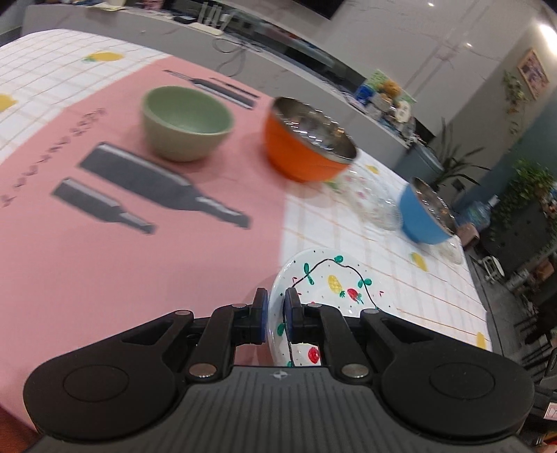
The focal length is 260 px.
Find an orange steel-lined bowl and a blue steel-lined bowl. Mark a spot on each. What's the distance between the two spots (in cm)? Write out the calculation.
Orange steel-lined bowl: pixel (308, 147), depth ≈ 26.4 cm
Blue steel-lined bowl: pixel (428, 222), depth ≈ 36.1 cm
Difference in the image plane ≈ 21.6 cm
Depth difference = 36.1 - 26.4 = 9.7 cm
Straight-line distance = √(difference in the image plane² + depth difference²) = √(21.6² + 9.7²) = 23.7 cm
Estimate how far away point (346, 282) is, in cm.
21.6
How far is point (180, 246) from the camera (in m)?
0.194
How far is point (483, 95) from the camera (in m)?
1.345
